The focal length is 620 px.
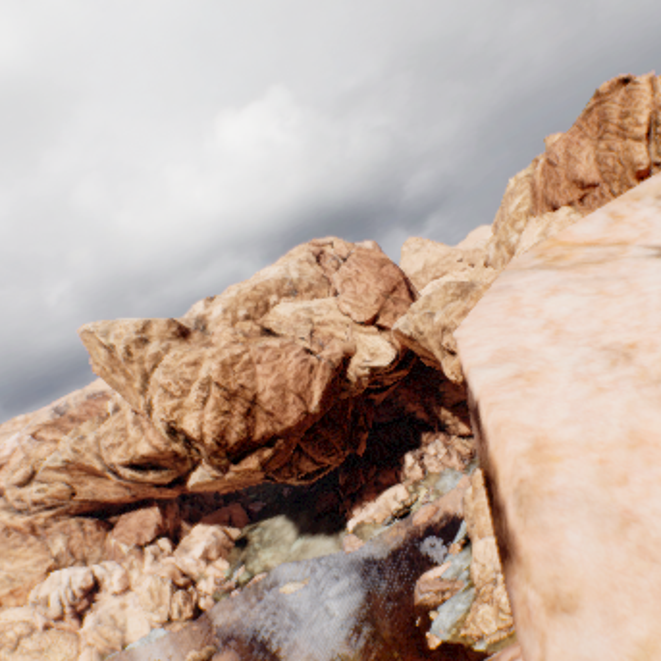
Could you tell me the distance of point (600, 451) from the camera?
4956mm

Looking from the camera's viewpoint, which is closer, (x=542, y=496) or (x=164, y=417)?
(x=542, y=496)

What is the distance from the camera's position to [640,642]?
13.1 ft

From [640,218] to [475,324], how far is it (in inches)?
113

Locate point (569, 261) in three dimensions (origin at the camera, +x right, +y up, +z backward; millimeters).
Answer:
(2996, 857, -7622)

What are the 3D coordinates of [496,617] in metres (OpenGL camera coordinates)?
(13.66, -23.62, -49.72)

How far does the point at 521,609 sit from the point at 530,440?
1.35 metres

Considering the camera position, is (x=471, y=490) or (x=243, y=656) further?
(x=243, y=656)

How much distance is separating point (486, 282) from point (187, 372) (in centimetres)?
3779

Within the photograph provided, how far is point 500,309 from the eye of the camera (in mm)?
7199

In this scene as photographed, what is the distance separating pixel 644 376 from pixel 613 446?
0.87 m

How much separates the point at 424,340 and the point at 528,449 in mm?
70036

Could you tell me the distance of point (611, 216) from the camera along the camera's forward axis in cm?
823

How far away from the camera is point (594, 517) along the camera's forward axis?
4557mm

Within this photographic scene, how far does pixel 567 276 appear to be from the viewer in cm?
731

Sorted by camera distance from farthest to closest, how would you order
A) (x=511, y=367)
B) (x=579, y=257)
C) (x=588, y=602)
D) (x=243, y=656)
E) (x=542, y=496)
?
(x=243, y=656), (x=579, y=257), (x=511, y=367), (x=542, y=496), (x=588, y=602)

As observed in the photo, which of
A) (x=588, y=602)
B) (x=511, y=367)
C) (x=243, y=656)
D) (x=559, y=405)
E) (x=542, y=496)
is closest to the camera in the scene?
(x=588, y=602)

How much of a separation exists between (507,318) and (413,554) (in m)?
73.9

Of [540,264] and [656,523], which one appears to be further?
[540,264]

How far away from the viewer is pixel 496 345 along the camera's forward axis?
6.57 meters

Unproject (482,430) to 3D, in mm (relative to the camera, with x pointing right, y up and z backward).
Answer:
(1456, -960, -5800)

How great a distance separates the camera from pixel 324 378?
78.2 metres

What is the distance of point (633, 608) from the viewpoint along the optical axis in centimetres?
413
